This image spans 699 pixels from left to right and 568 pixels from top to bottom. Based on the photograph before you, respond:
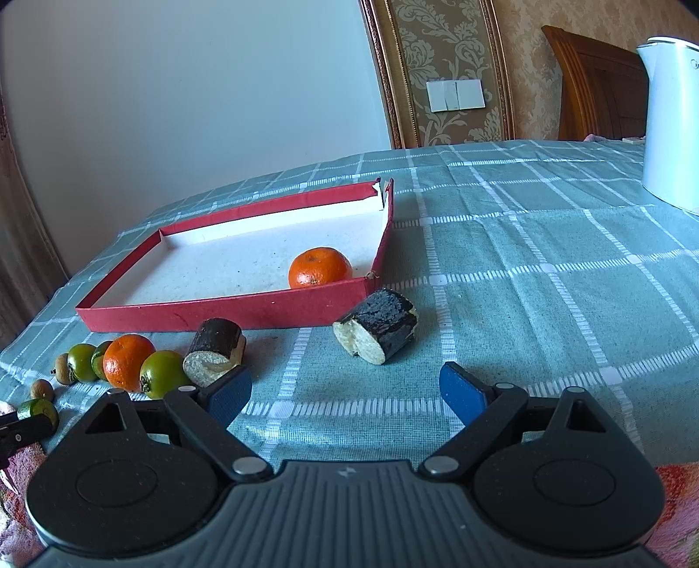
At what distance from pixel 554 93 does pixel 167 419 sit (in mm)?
1295

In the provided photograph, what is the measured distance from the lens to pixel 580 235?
24.4cm

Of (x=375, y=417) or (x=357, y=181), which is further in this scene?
(x=357, y=181)

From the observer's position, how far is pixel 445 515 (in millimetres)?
42

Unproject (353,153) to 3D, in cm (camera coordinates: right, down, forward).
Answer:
(2.0, -40.0, 88.6)

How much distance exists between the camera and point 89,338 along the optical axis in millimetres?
280

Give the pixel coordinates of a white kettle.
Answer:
(671, 117)

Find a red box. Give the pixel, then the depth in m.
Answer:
(218, 308), 0.217 m

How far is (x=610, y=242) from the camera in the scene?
224 mm

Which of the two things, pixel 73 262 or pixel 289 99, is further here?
pixel 73 262

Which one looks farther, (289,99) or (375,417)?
(289,99)

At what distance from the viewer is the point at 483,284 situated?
0.711 feet

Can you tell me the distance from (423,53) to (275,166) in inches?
20.96

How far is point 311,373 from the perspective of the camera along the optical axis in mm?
187

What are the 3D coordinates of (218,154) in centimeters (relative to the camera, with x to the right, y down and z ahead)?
(-37.1, -39.7, 83.8)

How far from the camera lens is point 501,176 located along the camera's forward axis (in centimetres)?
40.0

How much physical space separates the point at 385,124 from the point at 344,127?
0.119 metres

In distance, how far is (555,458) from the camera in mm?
51

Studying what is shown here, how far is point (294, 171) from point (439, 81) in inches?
19.56
